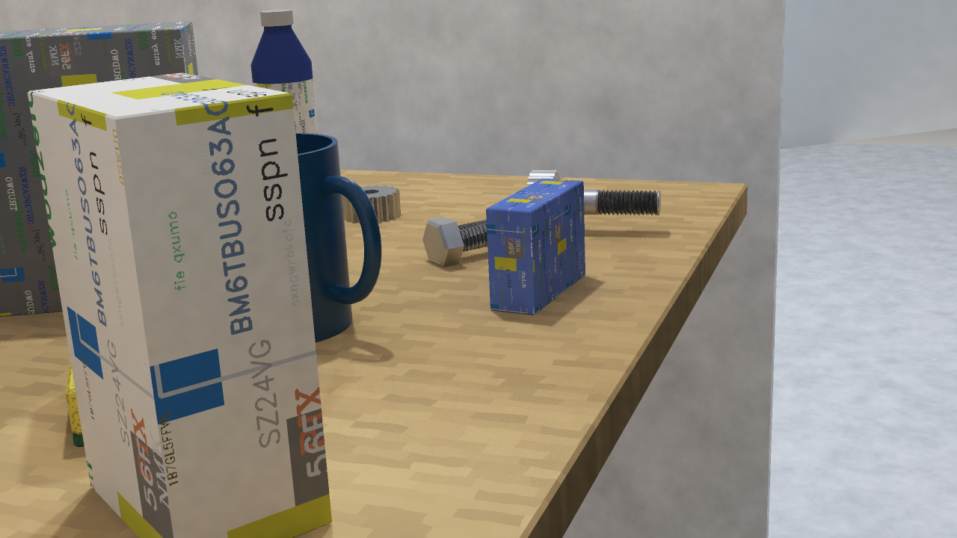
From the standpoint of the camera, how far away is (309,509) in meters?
0.459

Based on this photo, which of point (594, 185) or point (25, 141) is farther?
point (594, 185)

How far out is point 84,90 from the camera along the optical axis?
45.1 centimetres

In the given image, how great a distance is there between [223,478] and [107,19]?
3.510ft

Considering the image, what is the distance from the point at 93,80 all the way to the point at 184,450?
1.205 feet

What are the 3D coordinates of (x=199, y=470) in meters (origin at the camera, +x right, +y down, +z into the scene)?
(-0.104, 0.075, 0.426)

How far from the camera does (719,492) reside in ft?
4.161

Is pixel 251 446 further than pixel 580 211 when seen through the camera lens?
No

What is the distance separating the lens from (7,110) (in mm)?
709

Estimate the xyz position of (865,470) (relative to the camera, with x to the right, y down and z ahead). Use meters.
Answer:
(0.714, 0.372, 2.108)

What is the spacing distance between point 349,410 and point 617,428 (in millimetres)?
138

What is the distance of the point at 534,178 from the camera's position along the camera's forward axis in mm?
863

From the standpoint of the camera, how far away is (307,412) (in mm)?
449

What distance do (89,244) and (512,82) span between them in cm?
82.5

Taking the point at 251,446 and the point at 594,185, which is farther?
the point at 594,185

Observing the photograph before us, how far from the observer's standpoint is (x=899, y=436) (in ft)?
7.338

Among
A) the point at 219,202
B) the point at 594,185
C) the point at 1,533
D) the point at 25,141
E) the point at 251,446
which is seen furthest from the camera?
the point at 594,185

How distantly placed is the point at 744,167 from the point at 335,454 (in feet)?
2.409

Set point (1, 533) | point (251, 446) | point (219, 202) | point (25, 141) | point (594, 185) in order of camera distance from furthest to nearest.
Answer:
point (594, 185)
point (25, 141)
point (1, 533)
point (251, 446)
point (219, 202)

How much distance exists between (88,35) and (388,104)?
589 mm

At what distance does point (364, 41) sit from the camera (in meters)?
1.261

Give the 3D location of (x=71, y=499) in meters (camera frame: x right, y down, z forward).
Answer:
(-0.177, 0.101, 0.498)

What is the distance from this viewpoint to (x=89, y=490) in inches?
19.91
